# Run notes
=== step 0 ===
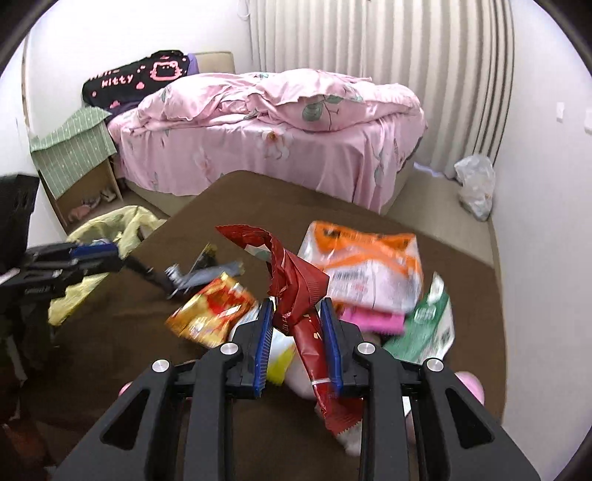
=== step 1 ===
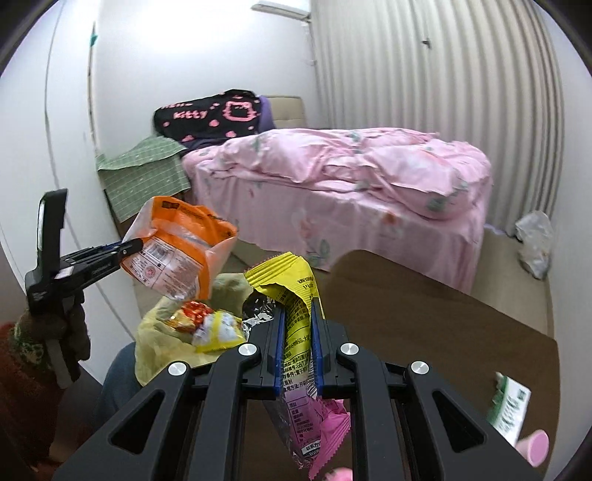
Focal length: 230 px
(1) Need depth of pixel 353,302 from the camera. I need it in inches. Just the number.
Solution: 13.9
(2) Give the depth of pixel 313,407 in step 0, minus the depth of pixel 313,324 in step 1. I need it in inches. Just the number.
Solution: 2.5
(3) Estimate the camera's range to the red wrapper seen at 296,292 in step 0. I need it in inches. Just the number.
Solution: 4.3
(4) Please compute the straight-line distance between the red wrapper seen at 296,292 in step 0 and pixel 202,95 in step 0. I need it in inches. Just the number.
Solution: 27.0
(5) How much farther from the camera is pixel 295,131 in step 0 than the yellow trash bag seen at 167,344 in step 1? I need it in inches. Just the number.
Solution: 5.6
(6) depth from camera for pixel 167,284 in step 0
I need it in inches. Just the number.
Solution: 8.5
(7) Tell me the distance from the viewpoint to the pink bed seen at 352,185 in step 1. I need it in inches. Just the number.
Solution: 23.8
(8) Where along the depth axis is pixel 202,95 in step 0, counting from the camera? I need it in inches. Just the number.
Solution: 20.5
